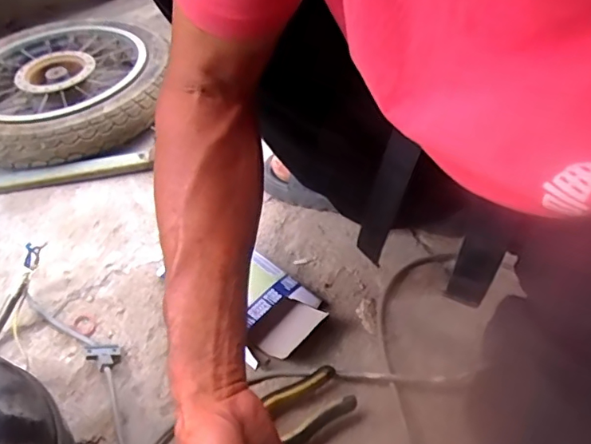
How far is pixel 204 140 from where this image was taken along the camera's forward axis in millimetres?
370

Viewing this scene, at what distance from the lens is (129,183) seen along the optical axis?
0.718m

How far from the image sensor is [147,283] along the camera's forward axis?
60.3 cm

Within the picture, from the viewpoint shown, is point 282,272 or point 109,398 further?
point 282,272

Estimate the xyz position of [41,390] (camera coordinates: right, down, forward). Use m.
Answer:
(-0.197, 0.131, 0.370)

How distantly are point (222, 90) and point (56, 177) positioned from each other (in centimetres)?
46.1

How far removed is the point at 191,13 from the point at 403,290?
405 millimetres

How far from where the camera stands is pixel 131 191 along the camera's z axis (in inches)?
27.82

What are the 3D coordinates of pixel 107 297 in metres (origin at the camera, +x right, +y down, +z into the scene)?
(-0.228, 0.091, 0.589)

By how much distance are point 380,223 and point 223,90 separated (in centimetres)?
19.8

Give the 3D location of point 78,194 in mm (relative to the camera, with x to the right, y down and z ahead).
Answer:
(-319, -41, 711)

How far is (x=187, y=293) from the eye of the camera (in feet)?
1.213

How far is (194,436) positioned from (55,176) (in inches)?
20.92

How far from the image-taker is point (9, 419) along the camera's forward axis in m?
0.322

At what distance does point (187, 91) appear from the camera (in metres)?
0.367

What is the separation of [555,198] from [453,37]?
9.7 centimetres

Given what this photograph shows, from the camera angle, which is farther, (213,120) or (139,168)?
(139,168)

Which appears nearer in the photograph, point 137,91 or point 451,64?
point 451,64

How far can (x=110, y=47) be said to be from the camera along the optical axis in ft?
2.975

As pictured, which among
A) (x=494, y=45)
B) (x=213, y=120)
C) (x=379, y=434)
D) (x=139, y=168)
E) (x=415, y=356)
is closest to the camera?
(x=494, y=45)

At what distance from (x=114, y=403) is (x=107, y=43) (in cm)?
68.8

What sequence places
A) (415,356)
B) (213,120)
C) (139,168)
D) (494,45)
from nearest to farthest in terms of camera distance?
1. (494,45)
2. (213,120)
3. (415,356)
4. (139,168)

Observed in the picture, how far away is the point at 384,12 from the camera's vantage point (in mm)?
276
